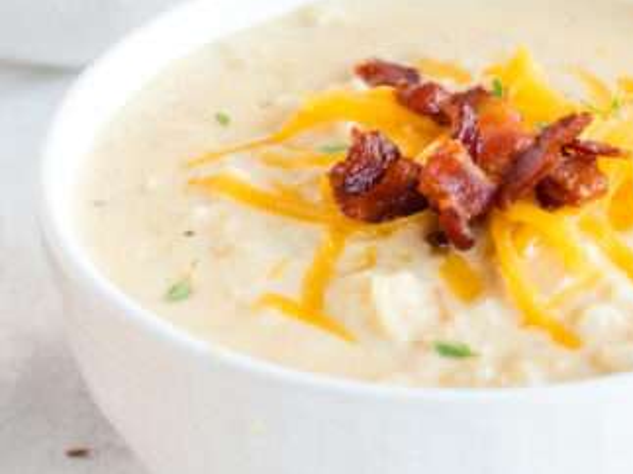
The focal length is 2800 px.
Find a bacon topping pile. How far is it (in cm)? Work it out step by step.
Pixel: (465, 159)
Opposite edges: (338, 163), (620, 153)
Apparent span = sqrt((620 - 338)^2 + (163 - 153)^2) = 282 px
True span: about 4.7 cm
Depth = focal length * true span / apparent span = 2800 * 4.7 / 282 = 46.7 cm
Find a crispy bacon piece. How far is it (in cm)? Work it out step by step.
Pixel: (430, 98)
Opposite edges: (359, 63), (477, 124)
Apparent span = sqrt((477 - 359)^2 + (124 - 63)^2) = 133 px
True span: about 2.3 cm
Depth = focal length * true span / apparent span = 2800 * 2.3 / 133 = 48.4 cm
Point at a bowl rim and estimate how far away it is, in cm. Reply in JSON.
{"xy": [422, 394], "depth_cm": 41.9}
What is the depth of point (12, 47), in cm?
60.7
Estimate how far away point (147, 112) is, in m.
0.511
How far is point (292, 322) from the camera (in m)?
0.453
